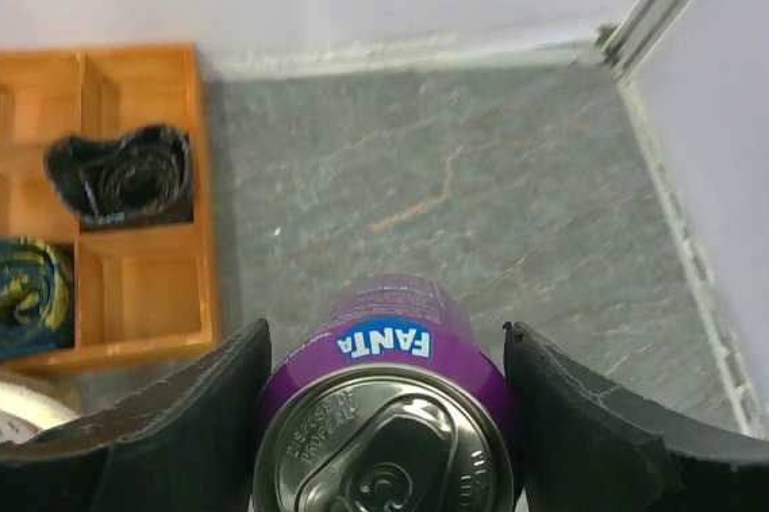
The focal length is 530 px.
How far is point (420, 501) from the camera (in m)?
0.105
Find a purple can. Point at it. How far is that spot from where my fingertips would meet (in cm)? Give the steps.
Where the fingertips would meet: pixel (388, 339), depth ≈ 14.9 cm
Purple can: pixel (387, 487), depth ≈ 10.5 cm
Ahead = object depth - fingertip depth = 10.5 - 14.9 = -4.4 cm
Right of the fingertips ≈ 0.0 cm
Down from the fingertips ≈ 2.4 cm
Straight-line distance = sqrt(ahead^2 + right^2 + down^2) = sqrt((-4.4)^2 + 0.0^2 + 2.4^2) = 5.0 cm
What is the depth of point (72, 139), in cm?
36.4
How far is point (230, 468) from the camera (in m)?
0.105
